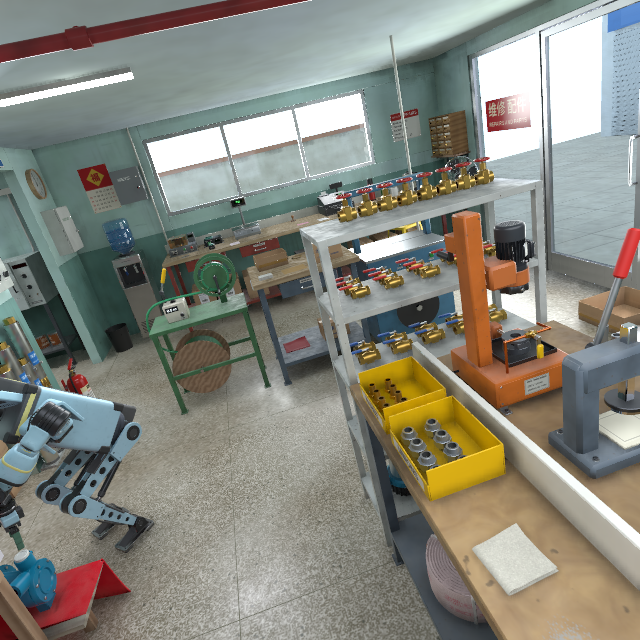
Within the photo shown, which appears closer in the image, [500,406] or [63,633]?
[500,406]

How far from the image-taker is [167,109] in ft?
13.69

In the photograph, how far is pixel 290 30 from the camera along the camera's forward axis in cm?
241.6

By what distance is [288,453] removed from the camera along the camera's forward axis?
267.8 cm

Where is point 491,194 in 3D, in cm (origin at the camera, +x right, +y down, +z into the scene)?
(58.4, -42.7, 150.4)

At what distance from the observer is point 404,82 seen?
525.2 cm

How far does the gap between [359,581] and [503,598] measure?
1.18 meters

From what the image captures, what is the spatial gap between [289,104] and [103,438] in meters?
4.28

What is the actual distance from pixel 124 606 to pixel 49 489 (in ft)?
2.16

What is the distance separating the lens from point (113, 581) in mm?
1934

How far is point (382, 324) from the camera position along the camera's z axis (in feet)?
11.45

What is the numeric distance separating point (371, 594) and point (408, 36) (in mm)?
3752

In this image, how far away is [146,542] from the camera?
2.27 metres

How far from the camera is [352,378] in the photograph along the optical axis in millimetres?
1614

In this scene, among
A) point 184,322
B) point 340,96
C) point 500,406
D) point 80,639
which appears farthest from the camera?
point 340,96

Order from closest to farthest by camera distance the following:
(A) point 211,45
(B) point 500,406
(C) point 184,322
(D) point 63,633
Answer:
(B) point 500,406 → (D) point 63,633 → (A) point 211,45 → (C) point 184,322

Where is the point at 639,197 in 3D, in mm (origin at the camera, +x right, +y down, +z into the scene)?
(2309, -885, 3192)

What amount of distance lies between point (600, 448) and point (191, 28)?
2.22 m

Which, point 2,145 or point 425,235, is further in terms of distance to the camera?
point 2,145

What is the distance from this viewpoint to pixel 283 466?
101.53 inches

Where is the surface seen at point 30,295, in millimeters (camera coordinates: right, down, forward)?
(-3024, -256, 4613)

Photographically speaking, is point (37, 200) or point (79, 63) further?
point (37, 200)

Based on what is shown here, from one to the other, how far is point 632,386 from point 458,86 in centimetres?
482.8
